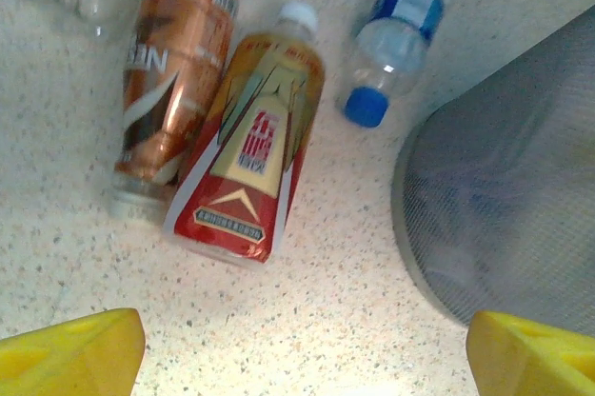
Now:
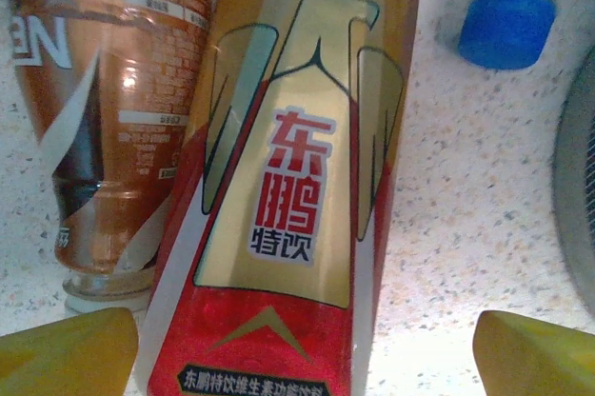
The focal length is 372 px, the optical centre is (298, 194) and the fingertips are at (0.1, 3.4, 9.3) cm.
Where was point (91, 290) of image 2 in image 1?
[134, 189]
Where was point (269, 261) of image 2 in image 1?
[245, 169]
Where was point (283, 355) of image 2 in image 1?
[245, 213]
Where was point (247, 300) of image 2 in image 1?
[232, 184]
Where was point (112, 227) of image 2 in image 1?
[157, 156]
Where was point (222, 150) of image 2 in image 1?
[230, 121]
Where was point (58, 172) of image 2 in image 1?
[135, 123]
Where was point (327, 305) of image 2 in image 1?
[267, 195]
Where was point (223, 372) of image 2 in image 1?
[216, 215]
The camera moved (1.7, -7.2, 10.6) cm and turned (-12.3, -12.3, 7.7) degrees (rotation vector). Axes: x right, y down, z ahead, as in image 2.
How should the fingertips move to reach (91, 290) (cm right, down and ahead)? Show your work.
Match in image 1: (134, 189)
Lens distortion: small
Corrected for the turn = (134, 189) rotated by (12.3, 12.3, -7.7) degrees = (216, 127)
Disparity in y = 127 - 290 = -163 px
Pixels from centre = 127 - 194 = -67 px
Depth = (focal length * move down - pixels from centre * move ahead) / disparity = (372 * (-7.2) - (-67) * 10.6) / (-163) = (-2678.4 - (-710.2)) / (-163) = -1968.2 / (-163) = 12.1 cm
Right of the camera = (x - centre x) * depth / focal length = (91 - 298) * 12.1 / 372 = -6.7 cm
Down from the camera = (y - centre y) * depth / focal length = (290 - 194) * 12.1 / 372 = 3.1 cm
From the fingertips = (right, down, depth) - fingertips = (-6.7, 3.1, 12.1) - (0.1, 3.4, 9.3) = (-6.8, -0.3, 2.8) cm
Would the fingertips close on that exact spot? no
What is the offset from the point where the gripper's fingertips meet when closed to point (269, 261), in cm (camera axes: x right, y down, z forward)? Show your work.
Match in image 1: (245, 169)
Lens distortion: small
Corrected for the turn = (245, 169) rotated by (12.3, 12.3, -7.7) degrees = (316, 89)
Disparity in y = 89 - 261 = -172 px
Pixels from centre = 89 - 194 = -105 px
Depth = (focal length * move down - pixels from centre * move ahead) / disparity = (372 * (-7.2) - (-105) * 10.6) / (-172) = (-2678.4 - (-1113)) / (-172) = -1565.4 / (-172) = 9.1 cm
Right of the camera = (x - centre x) * depth / focal length = (269 - 298) * 9.1 / 372 = -0.7 cm
Down from the camera = (y - centre y) * depth / focal length = (261 - 194) * 9.1 / 372 = 1.6 cm
From the fingertips = (right, down, depth) - fingertips = (-0.7, 1.6, 9.1) - (0.1, 3.4, 9.3) = (-0.8, -1.8, -0.2) cm
Would the fingertips close on that exact spot? maybe
